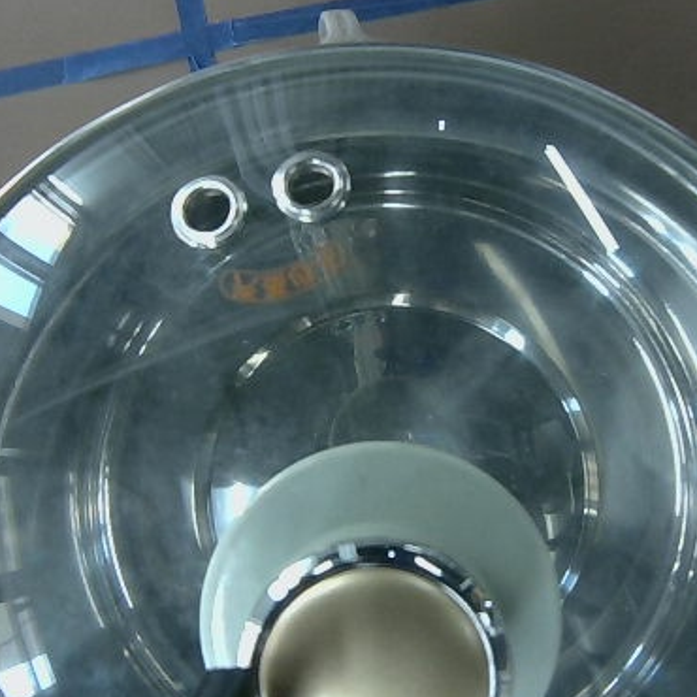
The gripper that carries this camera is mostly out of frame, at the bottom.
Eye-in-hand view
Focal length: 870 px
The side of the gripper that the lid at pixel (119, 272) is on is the left.
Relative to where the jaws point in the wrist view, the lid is 0.075 m up.
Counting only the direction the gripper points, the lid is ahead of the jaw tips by 0.047 m.
